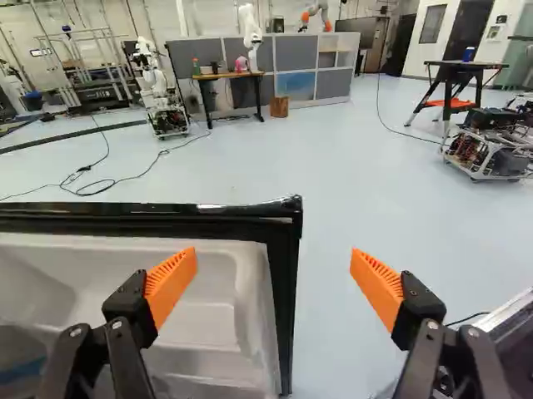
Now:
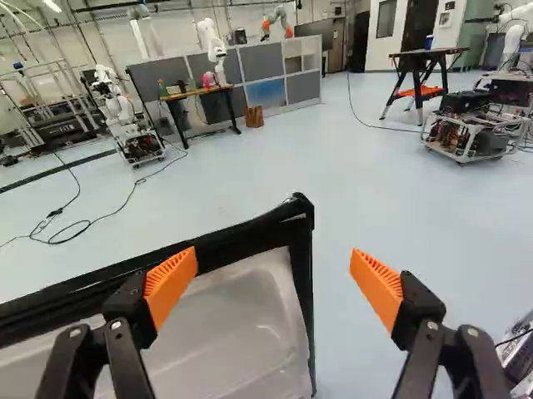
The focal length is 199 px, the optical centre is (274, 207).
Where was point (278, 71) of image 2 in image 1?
[310, 64]
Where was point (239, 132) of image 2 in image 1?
[262, 120]
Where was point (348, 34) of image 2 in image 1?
[390, 35]
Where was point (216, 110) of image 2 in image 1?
[243, 95]
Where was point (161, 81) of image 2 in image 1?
[196, 60]
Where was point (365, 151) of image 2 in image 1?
[381, 155]
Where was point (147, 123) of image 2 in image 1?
[178, 99]
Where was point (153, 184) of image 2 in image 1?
[175, 157]
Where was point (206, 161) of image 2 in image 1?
[226, 143]
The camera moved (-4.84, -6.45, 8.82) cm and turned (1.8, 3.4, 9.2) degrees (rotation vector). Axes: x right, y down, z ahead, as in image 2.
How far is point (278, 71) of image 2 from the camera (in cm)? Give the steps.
Match in image 1: (310, 64)
Lens distortion: small
With the camera's turn undone = (310, 64) rotated by (-1.8, -3.4, -9.2) degrees = (275, 71)
Disparity in x = 275 − 278 = -3 px, too small to triangulate
Depth by eye ≈ 362.2 cm
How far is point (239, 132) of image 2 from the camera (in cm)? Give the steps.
Match in image 1: (262, 120)
Lens distortion: small
With the camera's turn undone = (262, 120) rotated by (-1.8, -3.4, -9.2) degrees = (237, 131)
Disparity in x = 237 − 239 = -2 px, too small to triangulate
Depth by eye ≈ 330.0 cm
